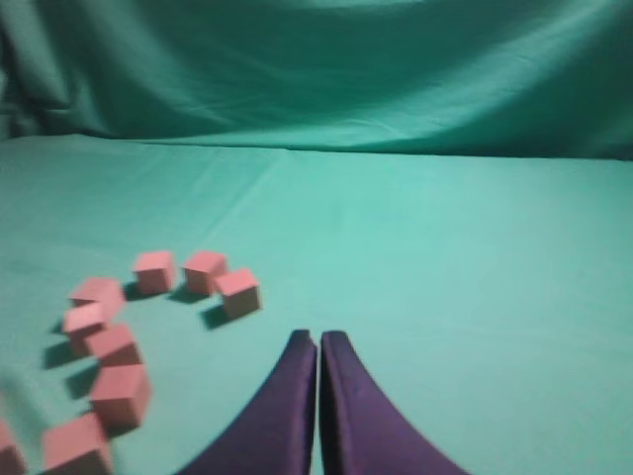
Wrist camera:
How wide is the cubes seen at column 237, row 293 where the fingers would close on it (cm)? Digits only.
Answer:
3.2
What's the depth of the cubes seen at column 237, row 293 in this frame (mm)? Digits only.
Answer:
415
